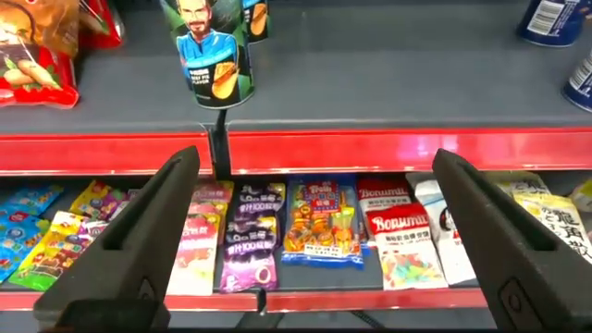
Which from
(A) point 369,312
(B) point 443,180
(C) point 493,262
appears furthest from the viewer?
(A) point 369,312

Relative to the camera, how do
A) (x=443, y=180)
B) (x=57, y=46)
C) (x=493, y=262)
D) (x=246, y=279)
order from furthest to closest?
(x=246, y=279) → (x=57, y=46) → (x=443, y=180) → (x=493, y=262)

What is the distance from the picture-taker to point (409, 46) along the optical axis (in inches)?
15.00

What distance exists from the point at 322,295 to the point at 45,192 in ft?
2.288

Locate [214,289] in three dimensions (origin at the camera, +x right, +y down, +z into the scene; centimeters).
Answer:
(-15.7, 22.9, 58.9)

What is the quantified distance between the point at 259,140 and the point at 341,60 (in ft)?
0.523

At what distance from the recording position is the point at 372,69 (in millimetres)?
344

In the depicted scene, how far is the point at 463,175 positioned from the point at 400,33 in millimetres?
362

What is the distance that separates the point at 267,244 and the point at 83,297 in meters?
0.584

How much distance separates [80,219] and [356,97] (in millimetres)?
675

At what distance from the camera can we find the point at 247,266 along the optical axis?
1.985ft

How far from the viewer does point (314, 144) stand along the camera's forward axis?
27.8cm

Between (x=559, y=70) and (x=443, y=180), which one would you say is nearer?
(x=443, y=180)

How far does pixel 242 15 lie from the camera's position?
26.1cm

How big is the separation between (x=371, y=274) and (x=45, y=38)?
1.994 ft

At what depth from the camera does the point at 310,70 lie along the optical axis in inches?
13.56

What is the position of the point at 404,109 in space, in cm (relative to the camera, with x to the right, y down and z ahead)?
(10.5, -5.9, 29.1)

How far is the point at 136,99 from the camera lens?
0.317m

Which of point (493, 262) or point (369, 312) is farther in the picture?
point (369, 312)

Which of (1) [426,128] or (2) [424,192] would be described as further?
(2) [424,192]

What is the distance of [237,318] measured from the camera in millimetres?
880

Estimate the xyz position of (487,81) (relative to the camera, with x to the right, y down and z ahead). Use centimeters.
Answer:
(20.7, -9.7, 32.5)

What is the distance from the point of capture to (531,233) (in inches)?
3.28
